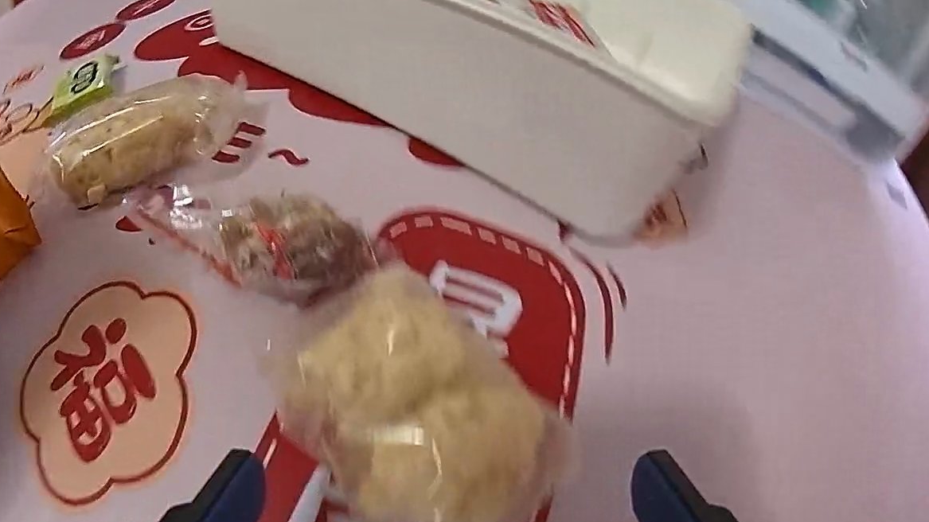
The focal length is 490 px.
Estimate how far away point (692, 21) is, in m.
0.285
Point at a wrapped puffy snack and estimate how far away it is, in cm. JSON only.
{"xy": [414, 398], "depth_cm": 13.1}
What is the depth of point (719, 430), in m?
0.175
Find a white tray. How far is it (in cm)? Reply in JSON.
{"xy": [487, 87], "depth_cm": 18.3}
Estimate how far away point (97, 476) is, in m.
0.127
